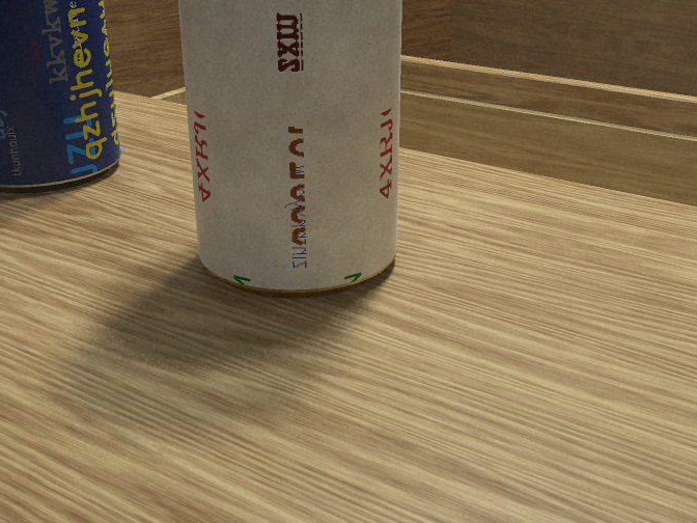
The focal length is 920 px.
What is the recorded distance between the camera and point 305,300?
284 millimetres

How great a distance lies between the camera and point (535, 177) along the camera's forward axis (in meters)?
0.38

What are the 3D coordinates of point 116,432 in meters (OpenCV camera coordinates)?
(-0.056, 0.041, 0.222)

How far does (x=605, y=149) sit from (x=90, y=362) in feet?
1.38

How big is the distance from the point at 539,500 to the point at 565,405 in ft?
0.13

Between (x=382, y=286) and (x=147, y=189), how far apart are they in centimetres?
12.7

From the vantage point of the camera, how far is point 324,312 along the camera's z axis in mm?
277

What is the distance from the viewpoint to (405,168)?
15.51 inches

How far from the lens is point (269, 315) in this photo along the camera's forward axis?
27.5 cm

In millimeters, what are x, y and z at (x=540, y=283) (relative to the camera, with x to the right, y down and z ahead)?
(61, 7, 294)

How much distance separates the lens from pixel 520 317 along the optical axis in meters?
0.27

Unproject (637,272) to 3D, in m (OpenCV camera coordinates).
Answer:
(0.095, 0.004, 0.301)

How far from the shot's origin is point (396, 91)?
0.910ft

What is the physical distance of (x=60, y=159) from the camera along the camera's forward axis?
363mm

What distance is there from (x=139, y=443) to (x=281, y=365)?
4.7 cm

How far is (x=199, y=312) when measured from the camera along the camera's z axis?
277 mm
